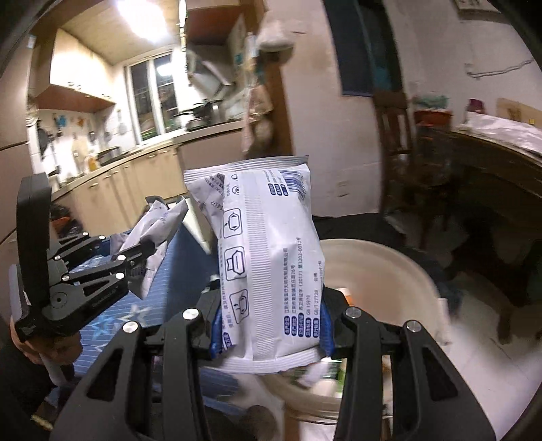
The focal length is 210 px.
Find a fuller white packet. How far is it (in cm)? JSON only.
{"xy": [267, 265], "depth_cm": 8.4}
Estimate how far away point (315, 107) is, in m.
0.942
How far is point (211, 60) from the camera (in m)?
1.304
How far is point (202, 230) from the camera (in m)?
1.304
